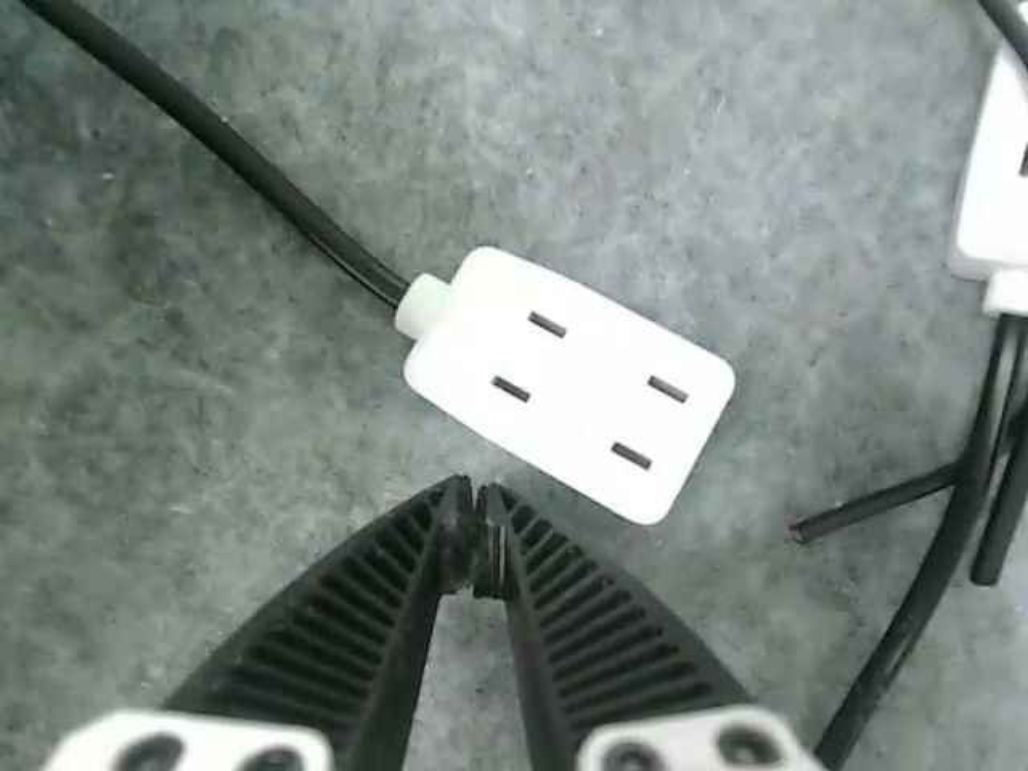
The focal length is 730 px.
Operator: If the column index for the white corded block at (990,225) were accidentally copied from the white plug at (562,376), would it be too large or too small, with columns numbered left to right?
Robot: Too small
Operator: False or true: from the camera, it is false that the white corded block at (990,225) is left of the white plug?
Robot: True
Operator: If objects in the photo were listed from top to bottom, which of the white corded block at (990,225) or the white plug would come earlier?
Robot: The white corded block
